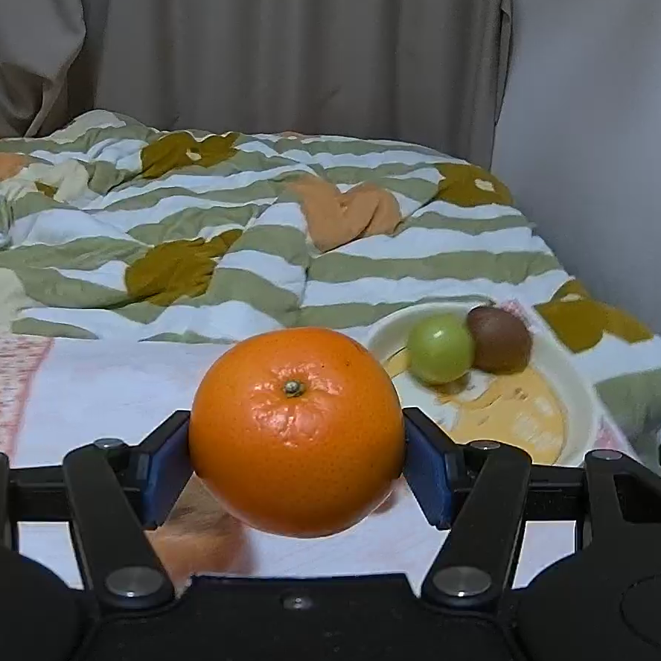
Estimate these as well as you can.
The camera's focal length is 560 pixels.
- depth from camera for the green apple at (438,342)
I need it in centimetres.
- 42.1 centimetres
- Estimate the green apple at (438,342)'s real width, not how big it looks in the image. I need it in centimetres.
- 5.3 centimetres
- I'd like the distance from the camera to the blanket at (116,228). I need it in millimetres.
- 932 millimetres
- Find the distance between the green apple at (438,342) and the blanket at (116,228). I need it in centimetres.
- 68.3 centimetres
